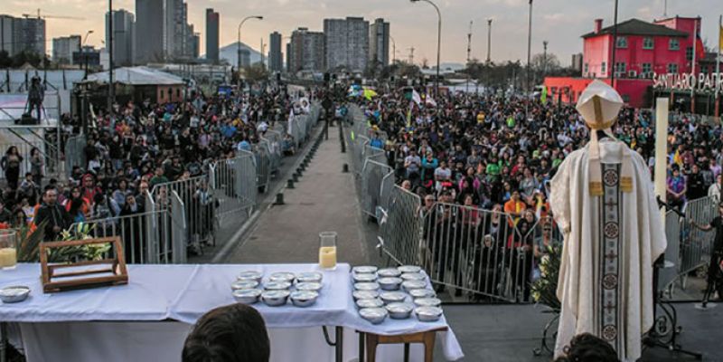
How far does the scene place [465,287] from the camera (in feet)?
32.8

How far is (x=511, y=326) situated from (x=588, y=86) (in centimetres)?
296

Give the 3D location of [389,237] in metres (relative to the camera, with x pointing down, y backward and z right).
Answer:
(0.94, -12.39, 0.46)

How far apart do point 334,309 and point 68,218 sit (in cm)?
633

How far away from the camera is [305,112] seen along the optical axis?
41.7 meters

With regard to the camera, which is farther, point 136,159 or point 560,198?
point 136,159

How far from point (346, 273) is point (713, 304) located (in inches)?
223

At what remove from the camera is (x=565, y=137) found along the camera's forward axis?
26.4 meters

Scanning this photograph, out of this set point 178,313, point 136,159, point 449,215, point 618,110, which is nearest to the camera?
point 178,313

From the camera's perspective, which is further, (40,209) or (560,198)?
(40,209)

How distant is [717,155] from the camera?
19844mm

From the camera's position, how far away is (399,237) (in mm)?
11758

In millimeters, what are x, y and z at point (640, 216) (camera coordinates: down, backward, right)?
(312, -6484, 2436)

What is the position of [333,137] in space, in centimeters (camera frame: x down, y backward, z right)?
(-261, -4419, -169)

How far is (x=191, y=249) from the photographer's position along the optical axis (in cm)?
1310

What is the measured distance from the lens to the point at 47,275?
5.37 meters

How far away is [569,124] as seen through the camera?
3509 cm

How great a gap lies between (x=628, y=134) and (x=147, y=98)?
121 ft

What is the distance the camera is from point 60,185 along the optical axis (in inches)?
578

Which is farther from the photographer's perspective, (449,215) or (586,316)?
(449,215)

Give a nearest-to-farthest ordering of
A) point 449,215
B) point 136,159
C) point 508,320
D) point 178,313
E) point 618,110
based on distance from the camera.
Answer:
point 178,313, point 618,110, point 508,320, point 449,215, point 136,159

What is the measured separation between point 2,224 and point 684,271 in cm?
965

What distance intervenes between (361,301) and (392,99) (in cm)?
5607
